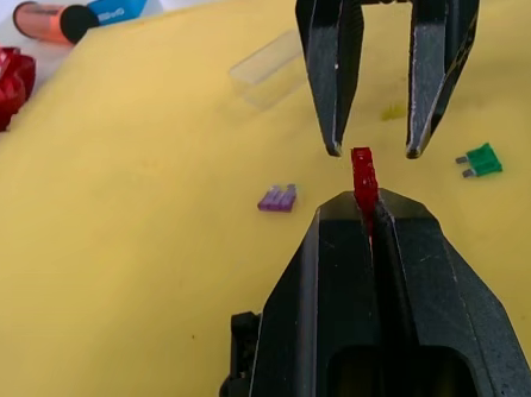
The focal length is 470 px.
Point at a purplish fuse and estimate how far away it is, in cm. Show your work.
Location: (278, 200)
Edge pixels: (263, 197), (295, 197)
Apparent size = 295 - 263 = 32 px
Physical size ≈ 1.8 cm
Distance = focal length * physical size / apparent size = 470 * 1.8 / 32 = 26.4 cm
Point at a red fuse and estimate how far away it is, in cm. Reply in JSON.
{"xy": [363, 175], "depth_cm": 9.5}
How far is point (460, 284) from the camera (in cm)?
6.6
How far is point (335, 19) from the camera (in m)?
0.126
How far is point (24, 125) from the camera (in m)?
0.415
